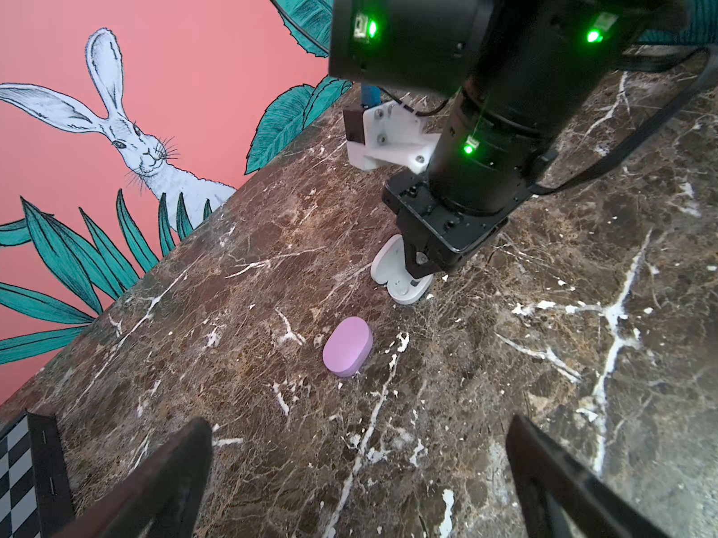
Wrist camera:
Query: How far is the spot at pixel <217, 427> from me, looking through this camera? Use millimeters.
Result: approximately 344 mm
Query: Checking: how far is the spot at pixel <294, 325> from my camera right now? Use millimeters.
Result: approximately 383 mm
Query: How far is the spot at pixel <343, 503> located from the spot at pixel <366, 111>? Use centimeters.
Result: approximately 30.3 cm
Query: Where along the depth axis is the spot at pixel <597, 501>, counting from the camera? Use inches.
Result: approximately 2.5 in
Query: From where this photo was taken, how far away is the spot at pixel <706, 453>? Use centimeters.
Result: approximately 21.5 cm
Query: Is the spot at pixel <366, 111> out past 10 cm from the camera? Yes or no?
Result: yes
